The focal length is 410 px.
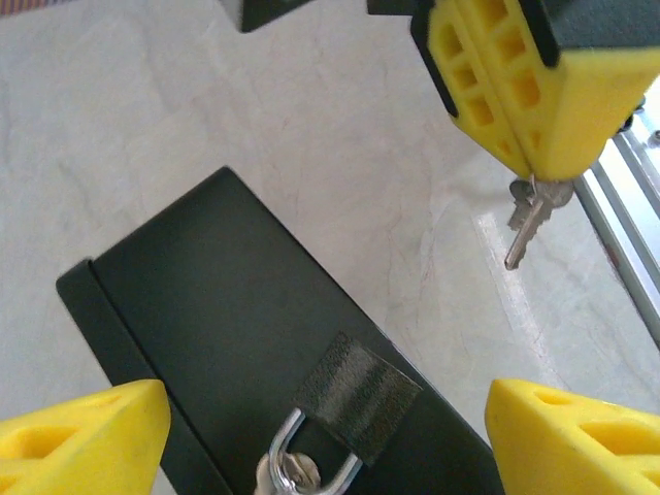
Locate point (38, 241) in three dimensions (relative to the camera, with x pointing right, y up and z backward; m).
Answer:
(-0.267, 0.007, -0.375)

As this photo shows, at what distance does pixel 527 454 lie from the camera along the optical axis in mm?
77

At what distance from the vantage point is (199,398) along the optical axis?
0.458ft

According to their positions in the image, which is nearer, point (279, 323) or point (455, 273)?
point (279, 323)

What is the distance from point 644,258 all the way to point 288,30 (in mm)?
401

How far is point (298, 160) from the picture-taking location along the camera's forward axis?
378mm

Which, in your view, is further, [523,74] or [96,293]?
[96,293]

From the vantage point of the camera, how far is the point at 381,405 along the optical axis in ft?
0.41

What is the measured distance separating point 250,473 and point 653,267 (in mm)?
339

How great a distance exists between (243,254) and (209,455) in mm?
71

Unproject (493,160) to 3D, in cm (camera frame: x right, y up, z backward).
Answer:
(15.1, 7.9, -35.9)

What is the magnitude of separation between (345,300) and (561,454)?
0.295ft

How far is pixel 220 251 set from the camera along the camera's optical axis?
0.16 meters

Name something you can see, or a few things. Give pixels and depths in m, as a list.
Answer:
- key [527, 212]: 0.123 m

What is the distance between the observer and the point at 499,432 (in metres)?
0.09

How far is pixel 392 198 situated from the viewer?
35.5 cm

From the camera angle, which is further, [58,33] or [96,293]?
[58,33]

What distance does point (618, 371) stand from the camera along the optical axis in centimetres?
28.8
